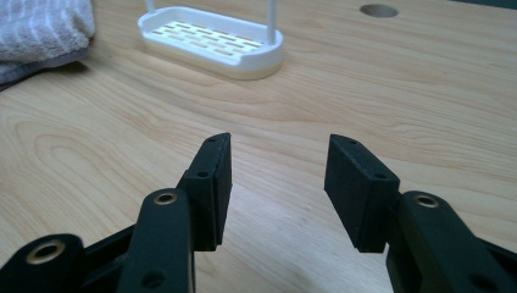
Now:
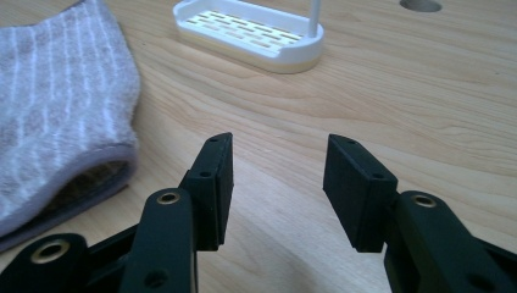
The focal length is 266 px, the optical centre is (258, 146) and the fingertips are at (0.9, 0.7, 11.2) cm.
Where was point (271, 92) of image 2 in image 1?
[233, 98]
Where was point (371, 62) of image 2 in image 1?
[330, 66]
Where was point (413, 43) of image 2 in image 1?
[370, 47]
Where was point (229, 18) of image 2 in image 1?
[195, 28]
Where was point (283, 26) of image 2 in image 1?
[247, 34]
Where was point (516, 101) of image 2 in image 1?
[459, 99]
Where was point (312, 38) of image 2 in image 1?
[272, 45]
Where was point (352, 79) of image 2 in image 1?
[312, 83]
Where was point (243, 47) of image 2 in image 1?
[206, 55]
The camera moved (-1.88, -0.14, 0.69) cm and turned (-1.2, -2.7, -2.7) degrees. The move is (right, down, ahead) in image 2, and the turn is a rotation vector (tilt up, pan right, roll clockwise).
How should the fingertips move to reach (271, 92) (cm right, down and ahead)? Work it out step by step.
Same point in image 1: (233, 98)
Lens distortion: small
Corrected for the turn = (233, 98) rotated by (1.2, 2.7, 2.7) degrees = (248, 92)
Disparity in x = 248 - 271 = -23 px
Pixels from centre = 248 - 258 = -10 px
Depth = (focal length * move right - pixels from centre * move ahead) / disparity = (266 * (-1.88) - (-10) * 0.69) / (-23) = (-500.08 - (-6.9)) / (-23) = -493.18 / (-23) = 21.4 cm
Right of the camera = (x - centre x) * depth / focal length = (271 - 258) * 21.4 / 266 = 1.0 cm
Down from the camera = (y - centre y) * depth / focal length = (92 - 146) * 21.4 / 266 = -4.3 cm
Offset = (right, down, depth) - fingertips = (1.0, -4.3, 21.4) - (0.9, 0.7, 11.2) = (0.1, -5.0, 10.2) cm
Between the fingers? no
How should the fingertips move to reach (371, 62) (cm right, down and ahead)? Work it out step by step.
Same point in image 1: (330, 66)
Lens distortion: small
Corrected for the turn = (330, 66) rotated by (1.2, 2.7, 2.7) degrees = (348, 63)
Disparity in x = 348 - 371 = -23 px
Pixels from centre = 348 - 258 = 90 px
Depth = (focal length * move right - pixels from centre * move ahead) / disparity = (266 * (-1.88) - 90 * 0.69) / (-23) = (-500.08 - 62.1) / (-23) = -562.18 / (-23) = 24.4 cm
Right of the camera = (x - centre x) * depth / focal length = (371 - 258) * 24.4 / 266 = 10.4 cm
Down from the camera = (y - centre y) * depth / focal length = (62 - 146) * 24.4 / 266 = -7.7 cm
Offset = (right, down, depth) - fingertips = (10.4, -7.7, 24.4) - (0.9, 0.7, 11.2) = (9.5, -8.4, 13.2) cm
Between the fingers? no
